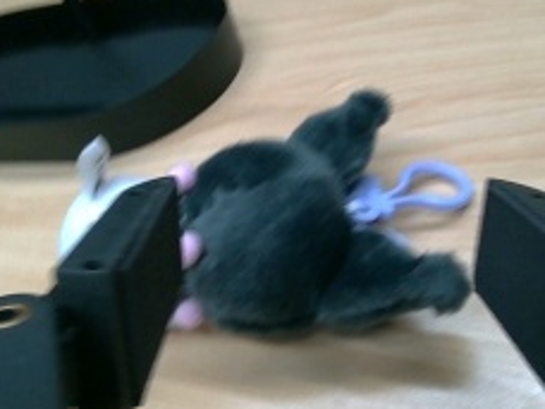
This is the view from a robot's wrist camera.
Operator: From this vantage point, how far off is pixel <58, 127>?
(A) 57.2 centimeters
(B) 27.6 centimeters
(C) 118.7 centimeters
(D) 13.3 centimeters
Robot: (B) 27.6 centimeters
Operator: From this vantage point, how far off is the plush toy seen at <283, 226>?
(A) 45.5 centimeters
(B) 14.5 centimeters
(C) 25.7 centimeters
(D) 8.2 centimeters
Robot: (B) 14.5 centimeters
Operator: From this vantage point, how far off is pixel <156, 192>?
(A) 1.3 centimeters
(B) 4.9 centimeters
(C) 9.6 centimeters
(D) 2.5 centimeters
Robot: (C) 9.6 centimeters
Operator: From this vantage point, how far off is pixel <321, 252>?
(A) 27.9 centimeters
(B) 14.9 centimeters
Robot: (B) 14.9 centimeters
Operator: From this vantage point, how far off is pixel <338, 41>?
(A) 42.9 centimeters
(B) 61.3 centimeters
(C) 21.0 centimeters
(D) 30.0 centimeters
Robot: (D) 30.0 centimeters
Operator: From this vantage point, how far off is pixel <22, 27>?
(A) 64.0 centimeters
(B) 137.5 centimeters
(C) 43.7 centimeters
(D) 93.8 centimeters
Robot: (C) 43.7 centimeters
